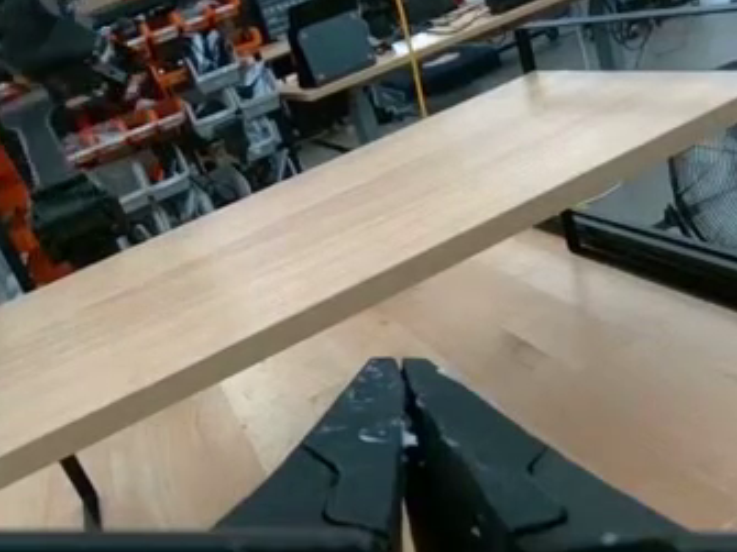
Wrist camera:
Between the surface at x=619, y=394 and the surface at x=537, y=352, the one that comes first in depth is the surface at x=619, y=394.
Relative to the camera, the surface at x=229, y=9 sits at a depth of two hundred twenty-nine centimetres.
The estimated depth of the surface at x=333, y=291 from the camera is twenty-eight centimetres.
